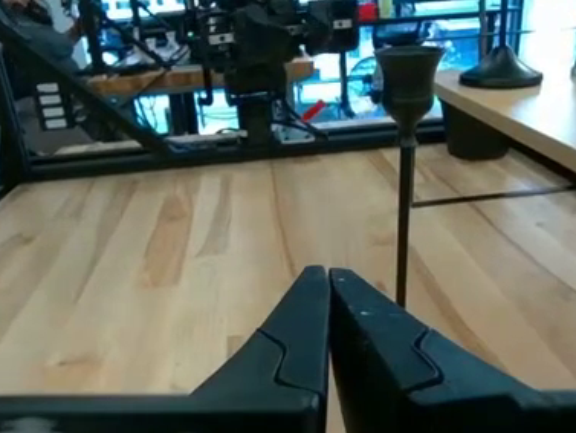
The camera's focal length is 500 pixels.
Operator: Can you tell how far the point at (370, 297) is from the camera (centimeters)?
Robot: 8.7 centimeters
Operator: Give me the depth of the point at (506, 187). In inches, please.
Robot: 23.4 inches
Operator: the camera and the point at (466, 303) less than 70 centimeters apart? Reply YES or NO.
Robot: YES
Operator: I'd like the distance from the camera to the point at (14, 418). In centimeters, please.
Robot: 3.4 centimeters
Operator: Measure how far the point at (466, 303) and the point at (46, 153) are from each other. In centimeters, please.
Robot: 66.5 centimeters
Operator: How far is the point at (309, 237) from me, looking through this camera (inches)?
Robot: 20.1 inches
